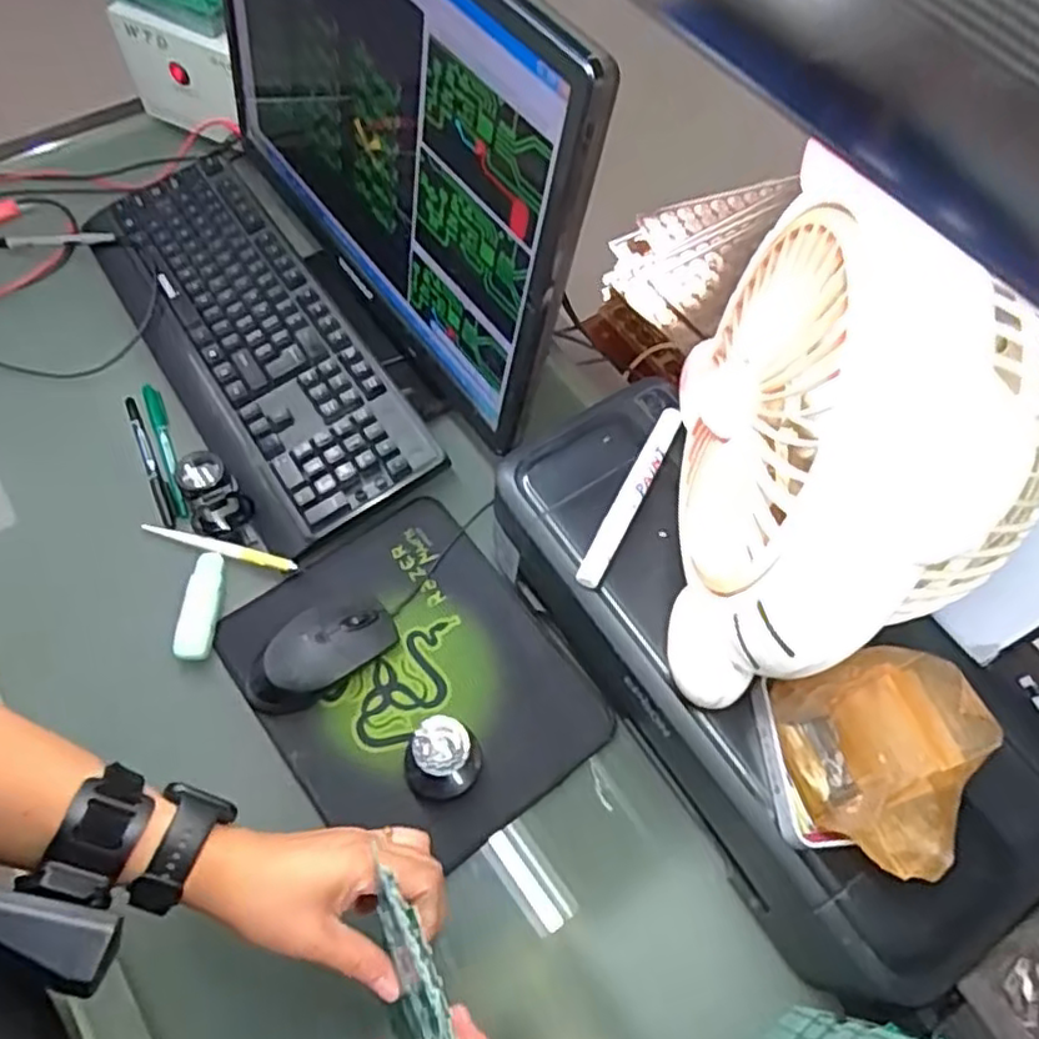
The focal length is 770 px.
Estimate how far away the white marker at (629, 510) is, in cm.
51.1
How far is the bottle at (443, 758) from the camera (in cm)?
52.2
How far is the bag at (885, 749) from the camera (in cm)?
40.5
